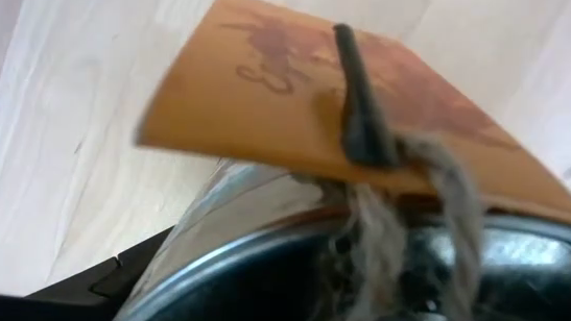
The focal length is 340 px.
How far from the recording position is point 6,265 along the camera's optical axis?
0.159 m

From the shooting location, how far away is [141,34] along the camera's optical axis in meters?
0.136

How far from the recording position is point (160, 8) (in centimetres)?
13.4

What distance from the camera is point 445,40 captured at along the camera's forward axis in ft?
0.453

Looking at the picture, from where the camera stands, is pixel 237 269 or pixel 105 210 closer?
pixel 237 269

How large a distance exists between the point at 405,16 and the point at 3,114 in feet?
0.560

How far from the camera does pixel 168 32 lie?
0.447 feet

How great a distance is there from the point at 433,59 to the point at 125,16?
125mm

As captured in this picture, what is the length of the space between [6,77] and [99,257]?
0.283 feet

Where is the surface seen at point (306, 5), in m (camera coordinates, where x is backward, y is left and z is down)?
(-0.135, -0.008, -0.061)

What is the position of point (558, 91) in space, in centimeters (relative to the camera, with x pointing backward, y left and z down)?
(-14.3, -11.8, -3.0)

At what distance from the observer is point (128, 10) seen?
134 mm

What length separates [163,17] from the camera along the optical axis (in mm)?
135

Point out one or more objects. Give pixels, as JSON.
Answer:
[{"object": "orange tag", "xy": [317, 97]}]

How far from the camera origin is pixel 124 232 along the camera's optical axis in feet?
0.511

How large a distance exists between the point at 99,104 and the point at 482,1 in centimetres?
16.2

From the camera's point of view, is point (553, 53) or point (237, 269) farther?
point (553, 53)

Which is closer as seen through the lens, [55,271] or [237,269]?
[237,269]
